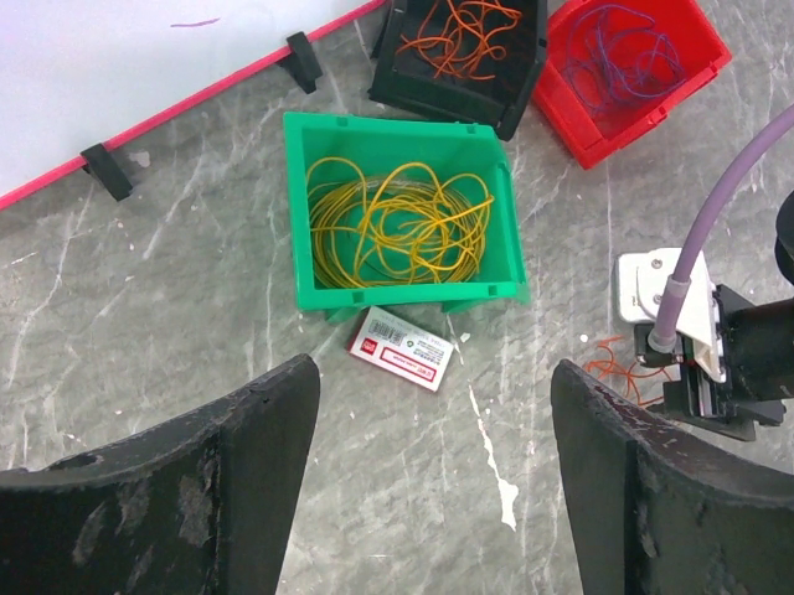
Picture the camera frozen in place: which way must the whiteboard at x=63, y=73 move to reach the horizontal centre of the image?
Answer: Right
Is the direct distance between the black bin at x=458, y=58 and the gripper's fingertips over 28 in?
Answer: No
Benchmarked against the whiteboard at x=63, y=73, is the black bin at x=458, y=58 farther or closer from the viewer's standpoint?
Answer: Farther
